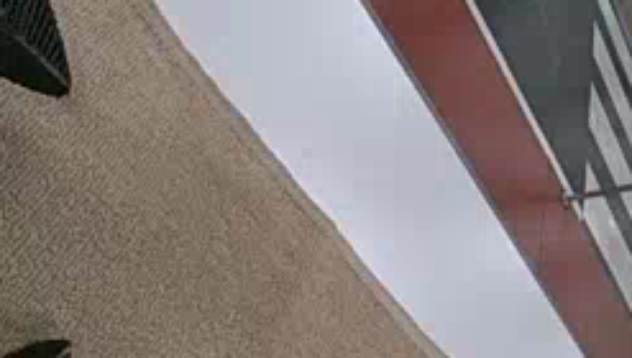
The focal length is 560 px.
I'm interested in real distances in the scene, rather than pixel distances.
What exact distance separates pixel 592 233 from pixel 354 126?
3819mm

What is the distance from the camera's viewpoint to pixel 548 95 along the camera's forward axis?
3.606m

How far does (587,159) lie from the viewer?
3.989 m

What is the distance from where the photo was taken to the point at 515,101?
311.4 cm

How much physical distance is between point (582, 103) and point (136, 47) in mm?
4439

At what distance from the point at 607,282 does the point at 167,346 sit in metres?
4.165

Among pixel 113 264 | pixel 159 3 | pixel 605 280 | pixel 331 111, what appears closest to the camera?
pixel 113 264

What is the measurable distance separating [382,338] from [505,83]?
2929 millimetres

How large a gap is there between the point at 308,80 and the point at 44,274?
0.193m

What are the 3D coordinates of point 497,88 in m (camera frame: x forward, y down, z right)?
(2.924, -0.459, 0.919)

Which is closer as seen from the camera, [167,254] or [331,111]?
[167,254]

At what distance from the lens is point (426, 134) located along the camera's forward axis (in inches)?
16.90

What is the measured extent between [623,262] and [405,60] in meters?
2.969

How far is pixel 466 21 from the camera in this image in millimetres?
2812

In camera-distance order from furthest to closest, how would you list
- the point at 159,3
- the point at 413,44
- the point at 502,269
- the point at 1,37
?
1. the point at 413,44
2. the point at 502,269
3. the point at 159,3
4. the point at 1,37

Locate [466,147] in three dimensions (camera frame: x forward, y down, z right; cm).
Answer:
(246.4, -13.5, 64.8)

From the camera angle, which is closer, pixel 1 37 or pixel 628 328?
pixel 1 37

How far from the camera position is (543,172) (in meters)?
3.216

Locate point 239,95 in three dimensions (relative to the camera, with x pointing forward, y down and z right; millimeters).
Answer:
(284, -42, -40)

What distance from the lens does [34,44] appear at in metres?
0.162

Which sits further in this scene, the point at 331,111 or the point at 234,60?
the point at 331,111

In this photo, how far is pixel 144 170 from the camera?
0.749 ft

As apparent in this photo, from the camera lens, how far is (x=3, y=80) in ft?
0.627
